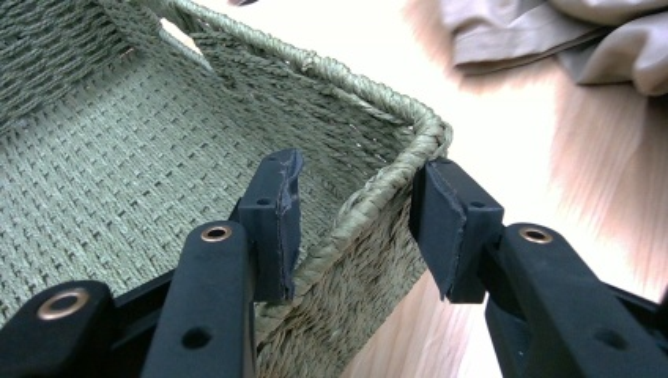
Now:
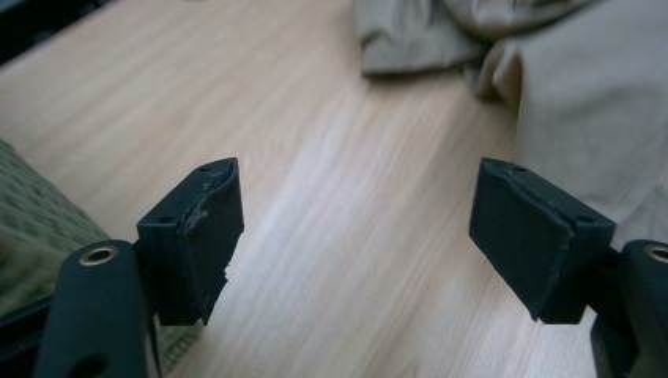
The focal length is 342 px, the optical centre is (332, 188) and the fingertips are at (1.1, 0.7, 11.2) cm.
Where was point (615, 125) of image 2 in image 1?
out of view
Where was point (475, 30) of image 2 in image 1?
[580, 12]
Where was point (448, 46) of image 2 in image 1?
[545, 32]
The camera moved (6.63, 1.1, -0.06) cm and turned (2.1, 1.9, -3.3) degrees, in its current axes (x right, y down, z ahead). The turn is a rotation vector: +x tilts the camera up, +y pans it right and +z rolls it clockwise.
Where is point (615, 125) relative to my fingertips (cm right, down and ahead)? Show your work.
Match in image 1: out of view, so can't triangulate
Depth by eye: about 17.6 cm
Right of the camera = (x - centre x) * depth / focal length = (615 - 332) * 17.6 / 342 = 14.6 cm
Down from the camera = (y - centre y) * depth / focal length = (125 - 188) * 17.6 / 342 = -3.2 cm
Offset = (right, down, depth) - fingertips = (14.6, -3.2, 17.6) - (1.1, 0.7, 11.2) = (13.5, -3.9, 6.4) cm
Between the fingers? no
